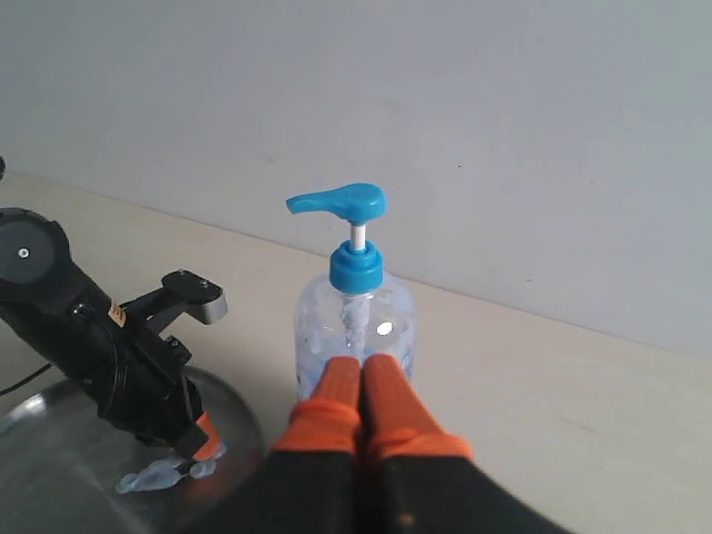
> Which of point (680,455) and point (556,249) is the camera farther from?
point (556,249)
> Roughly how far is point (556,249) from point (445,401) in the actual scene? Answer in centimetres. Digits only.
20.1
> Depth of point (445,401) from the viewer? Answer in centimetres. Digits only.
53.7
